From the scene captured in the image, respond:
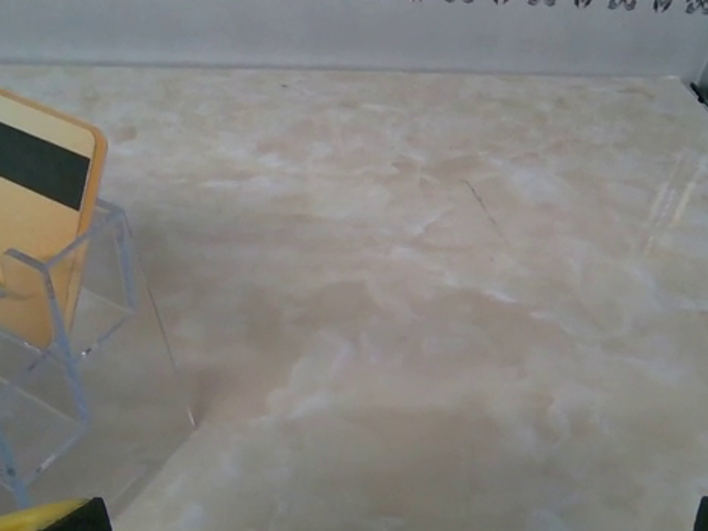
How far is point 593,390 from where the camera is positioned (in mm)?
225

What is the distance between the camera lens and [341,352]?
23.8 cm

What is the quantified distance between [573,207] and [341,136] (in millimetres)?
138

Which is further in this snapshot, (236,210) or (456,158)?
(456,158)

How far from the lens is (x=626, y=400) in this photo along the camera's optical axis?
221 millimetres

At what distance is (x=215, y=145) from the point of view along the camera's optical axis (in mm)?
346

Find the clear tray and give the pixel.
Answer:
(67, 311)

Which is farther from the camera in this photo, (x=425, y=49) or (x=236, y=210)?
(x=425, y=49)

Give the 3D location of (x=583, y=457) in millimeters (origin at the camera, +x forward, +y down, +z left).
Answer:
(204, 68, -82)

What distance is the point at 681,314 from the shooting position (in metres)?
0.26

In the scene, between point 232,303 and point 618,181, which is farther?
point 618,181

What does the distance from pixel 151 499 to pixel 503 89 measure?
13.12 inches

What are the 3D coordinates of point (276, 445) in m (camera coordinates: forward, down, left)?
(0.208, 0.063, 0.027)

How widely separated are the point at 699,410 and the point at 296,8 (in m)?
0.35

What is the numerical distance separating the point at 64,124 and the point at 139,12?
31.6 cm

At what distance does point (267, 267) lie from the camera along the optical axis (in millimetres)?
274

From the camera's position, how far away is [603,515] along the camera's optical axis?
0.19 meters

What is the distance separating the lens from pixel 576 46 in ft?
1.44
